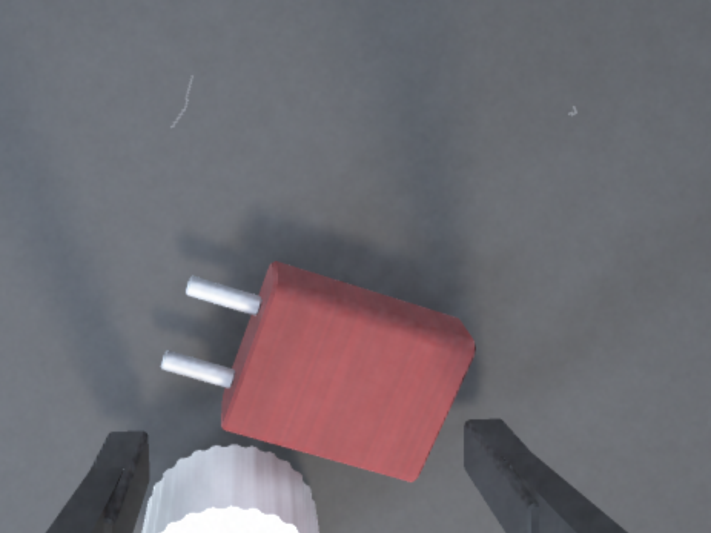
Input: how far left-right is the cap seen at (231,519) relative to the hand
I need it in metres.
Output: Left: 0.017 m
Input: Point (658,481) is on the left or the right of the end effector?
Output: Right
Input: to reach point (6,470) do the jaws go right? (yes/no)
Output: No
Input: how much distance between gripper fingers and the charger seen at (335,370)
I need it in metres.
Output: Around 0.025 m
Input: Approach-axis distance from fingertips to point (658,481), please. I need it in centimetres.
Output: Around 1.6 cm
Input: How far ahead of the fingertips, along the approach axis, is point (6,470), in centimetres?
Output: Around 1.2 cm
